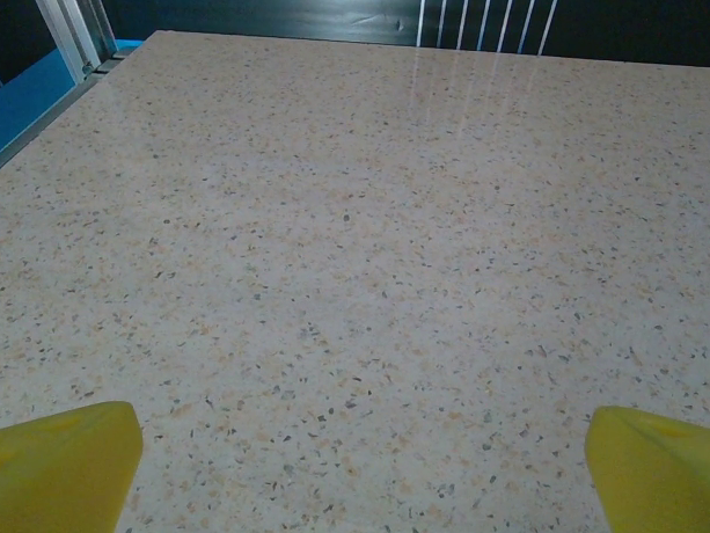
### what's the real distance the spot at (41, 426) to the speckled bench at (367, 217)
19.6 cm

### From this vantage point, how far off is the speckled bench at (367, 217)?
25.5 cm

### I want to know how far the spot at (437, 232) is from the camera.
24.7 cm

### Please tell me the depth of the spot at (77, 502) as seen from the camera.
7.1 cm

